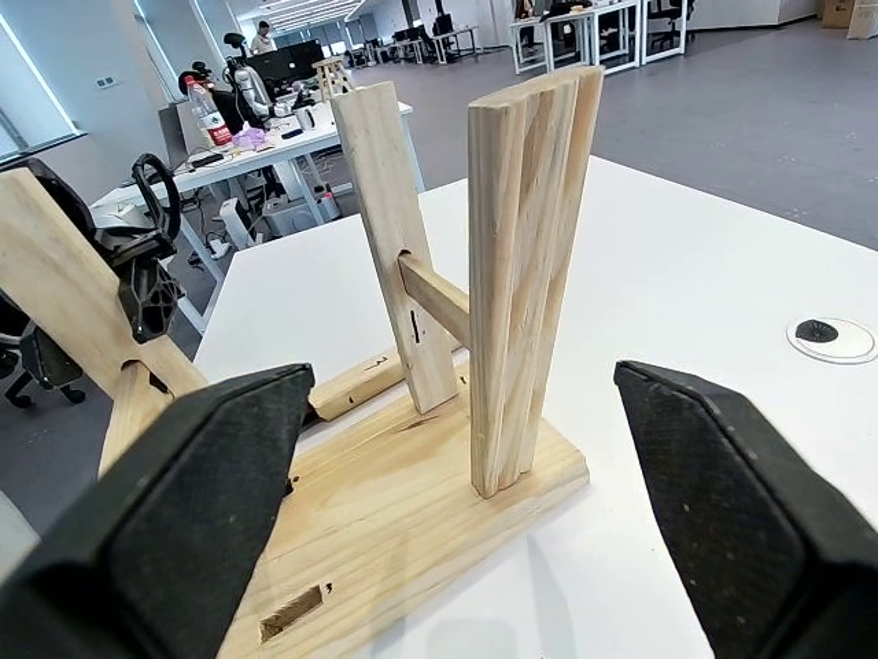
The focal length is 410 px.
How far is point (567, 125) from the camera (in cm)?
11.2
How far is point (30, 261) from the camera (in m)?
0.20
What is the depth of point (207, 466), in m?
0.06
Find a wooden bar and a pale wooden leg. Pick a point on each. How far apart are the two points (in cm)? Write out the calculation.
Wooden bar: pixel (443, 301), depth ~ 19.9 cm
Pale wooden leg: pixel (366, 113), depth ~ 18.8 cm
Difference across the image ~ 9.0 cm
Depth difference = 19.9 - 18.8 = 1.1 cm
Total distance = sqrt(difference across the image**2 + depth difference**2) = sqrt(9.0**2 + 1.1**2) = 9.1 cm
